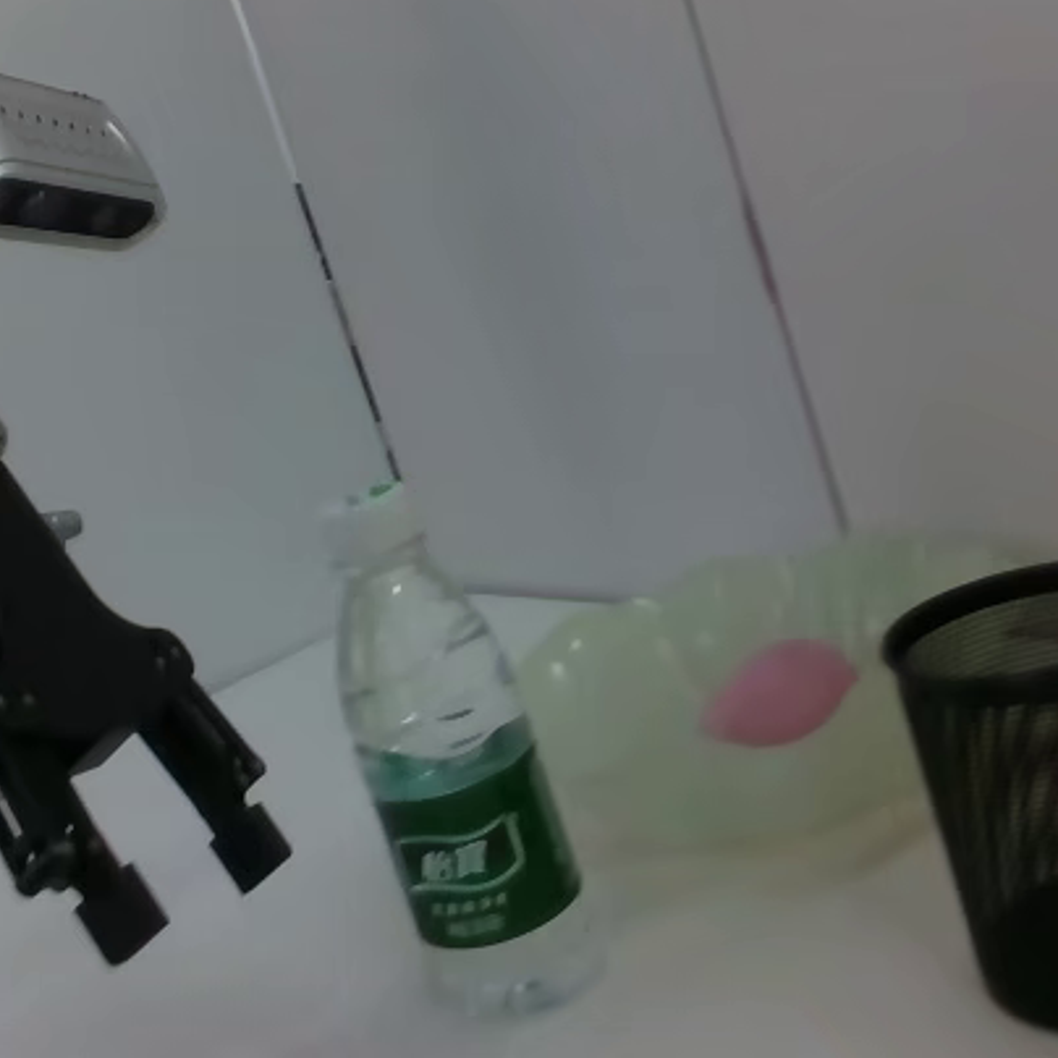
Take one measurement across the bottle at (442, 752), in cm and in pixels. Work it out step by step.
Real size: about 5.7 cm
Edge pixels: (367, 779), (528, 723)
Size in the image = sqrt((528 - 367)^2 + (779 - 723)^2) = 170 px
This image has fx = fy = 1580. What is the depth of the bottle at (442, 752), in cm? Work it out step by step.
Distance = focal length * real size / size in the image = 1580 * 5.7 / 170 = 53.0 cm
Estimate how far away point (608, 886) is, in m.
0.598
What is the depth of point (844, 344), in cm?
71.4
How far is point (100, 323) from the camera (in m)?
1.021
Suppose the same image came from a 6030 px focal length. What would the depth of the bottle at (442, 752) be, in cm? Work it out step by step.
Distance = focal length * real size / size in the image = 6030 * 5.7 / 170 = 202.2 cm
